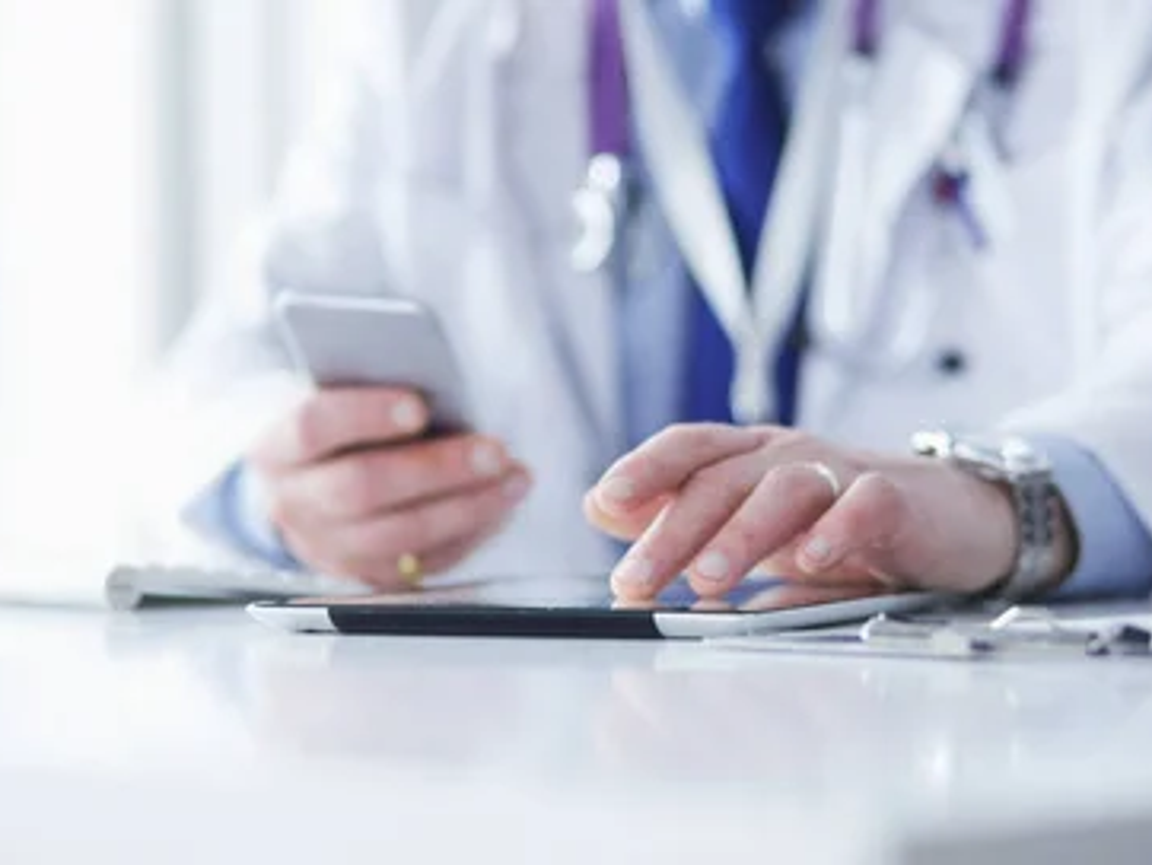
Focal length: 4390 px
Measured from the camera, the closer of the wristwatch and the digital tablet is the digital tablet.
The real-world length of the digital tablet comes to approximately 0.22m.
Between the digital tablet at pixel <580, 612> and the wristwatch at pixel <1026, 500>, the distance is 0.38m.
